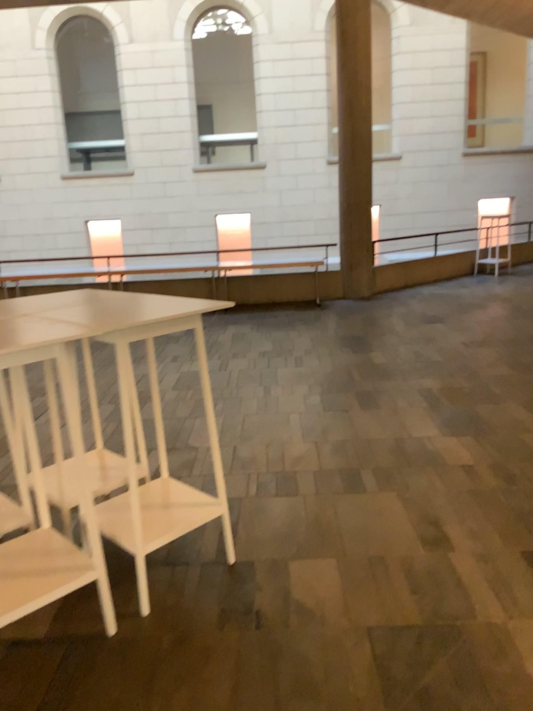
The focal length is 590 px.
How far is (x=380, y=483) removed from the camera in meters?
3.37

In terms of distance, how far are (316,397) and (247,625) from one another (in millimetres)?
2805

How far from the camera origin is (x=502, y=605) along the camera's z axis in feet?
7.52

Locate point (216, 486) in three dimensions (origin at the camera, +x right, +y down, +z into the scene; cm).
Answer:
(-21, 59, 253)

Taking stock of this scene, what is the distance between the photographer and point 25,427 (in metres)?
2.52

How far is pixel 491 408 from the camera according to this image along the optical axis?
4.47 metres

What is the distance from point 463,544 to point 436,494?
50 cm

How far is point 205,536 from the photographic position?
9.29 feet

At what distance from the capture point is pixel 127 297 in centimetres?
257

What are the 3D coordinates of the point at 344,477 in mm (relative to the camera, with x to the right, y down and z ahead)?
(465, 766, 3467)

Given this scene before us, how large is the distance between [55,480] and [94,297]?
3.25 feet

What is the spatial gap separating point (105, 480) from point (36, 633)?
0.80m

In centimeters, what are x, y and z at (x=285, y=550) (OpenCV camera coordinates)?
(10, 94, 274)

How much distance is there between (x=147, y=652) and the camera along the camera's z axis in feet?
7.02

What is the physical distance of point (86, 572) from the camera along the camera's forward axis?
2150 mm

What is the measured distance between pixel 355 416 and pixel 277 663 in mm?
2560

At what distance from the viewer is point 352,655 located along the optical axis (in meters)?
2.07

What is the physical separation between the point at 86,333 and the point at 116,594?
1.13m
